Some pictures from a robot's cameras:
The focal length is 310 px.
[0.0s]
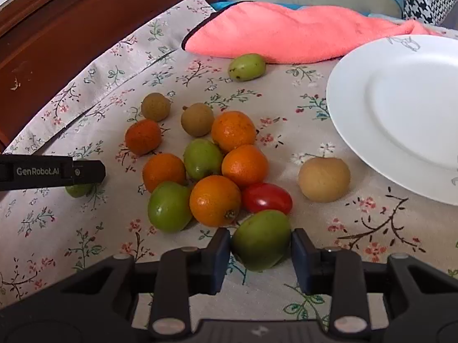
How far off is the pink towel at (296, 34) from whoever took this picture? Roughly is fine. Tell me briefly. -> Looks like 300 mm.
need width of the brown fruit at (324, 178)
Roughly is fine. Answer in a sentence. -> It's about 31 mm across.
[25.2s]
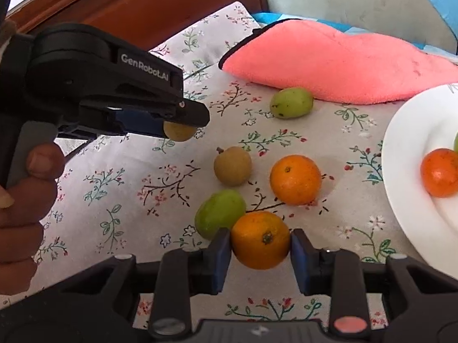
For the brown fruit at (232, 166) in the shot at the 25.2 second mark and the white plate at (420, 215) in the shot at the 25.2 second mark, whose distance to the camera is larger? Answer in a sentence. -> The brown fruit is more distant.
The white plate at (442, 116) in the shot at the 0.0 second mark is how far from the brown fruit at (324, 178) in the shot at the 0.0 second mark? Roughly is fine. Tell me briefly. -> 118 mm or so.
